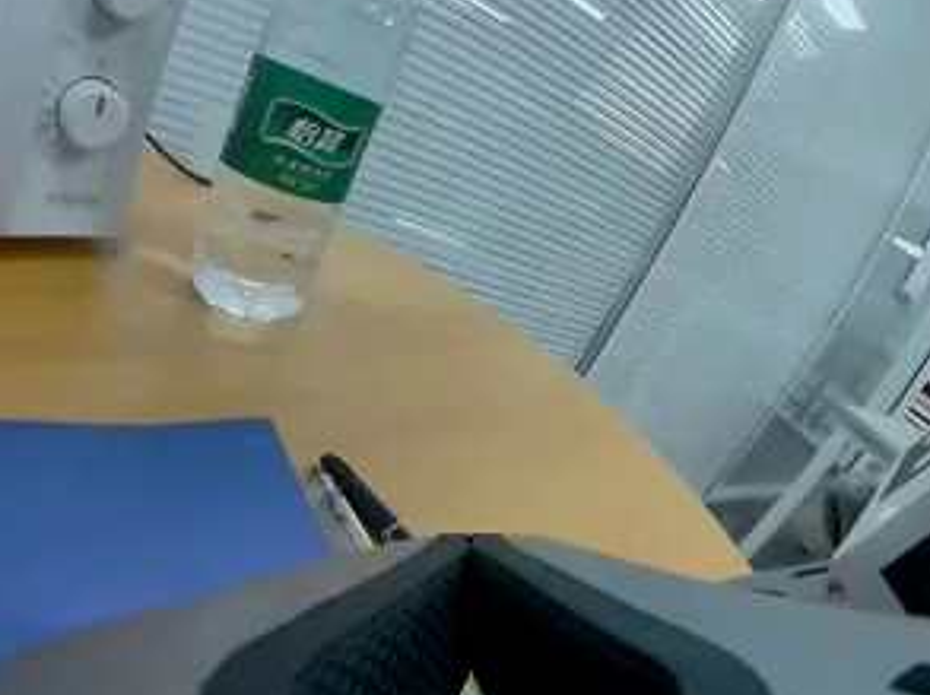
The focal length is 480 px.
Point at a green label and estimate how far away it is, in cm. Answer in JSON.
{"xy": [296, 138], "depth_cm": 26.4}
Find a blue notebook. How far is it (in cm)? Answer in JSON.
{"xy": [42, 528], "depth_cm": 12.6}
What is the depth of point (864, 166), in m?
1.204
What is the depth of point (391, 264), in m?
0.552
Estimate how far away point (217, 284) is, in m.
0.297
